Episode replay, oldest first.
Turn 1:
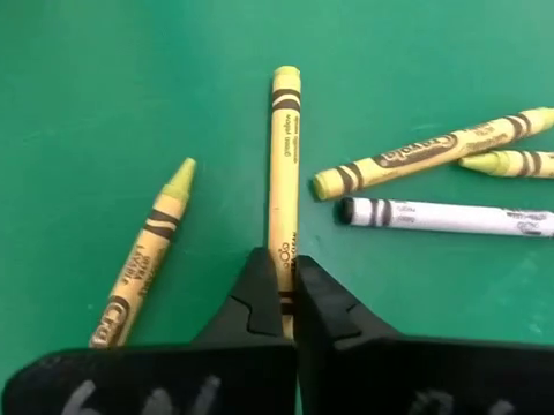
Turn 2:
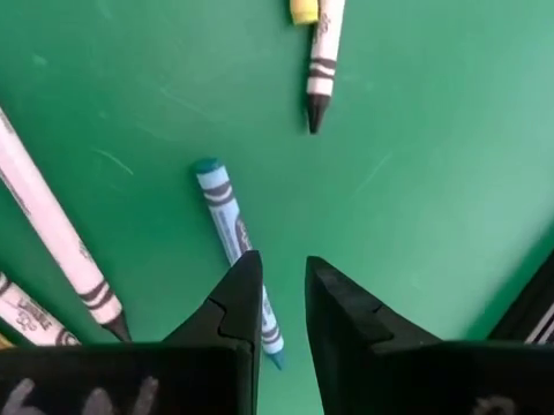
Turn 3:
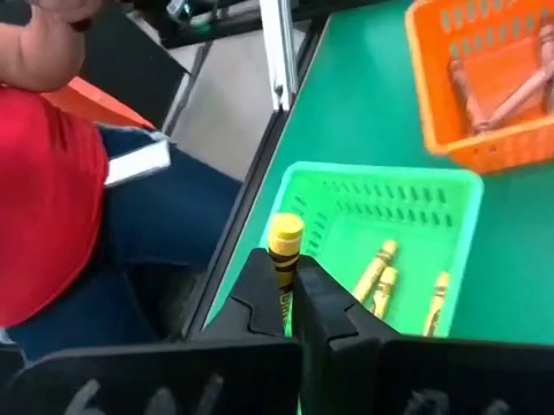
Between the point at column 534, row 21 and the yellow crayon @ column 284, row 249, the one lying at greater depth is the point at column 534, row 21.
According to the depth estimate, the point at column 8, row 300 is 52.3 cm from the camera.
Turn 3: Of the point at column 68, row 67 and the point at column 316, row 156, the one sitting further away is the point at column 68, row 67.
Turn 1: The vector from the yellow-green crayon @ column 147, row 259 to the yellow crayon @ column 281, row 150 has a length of 5.1 cm.
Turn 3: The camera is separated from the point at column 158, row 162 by 57.7 cm.
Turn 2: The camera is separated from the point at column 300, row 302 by 15.0 cm.
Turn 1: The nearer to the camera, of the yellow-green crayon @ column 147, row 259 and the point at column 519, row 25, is the yellow-green crayon @ column 147, row 259.
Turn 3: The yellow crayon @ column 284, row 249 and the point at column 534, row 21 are 24.4 cm apart.
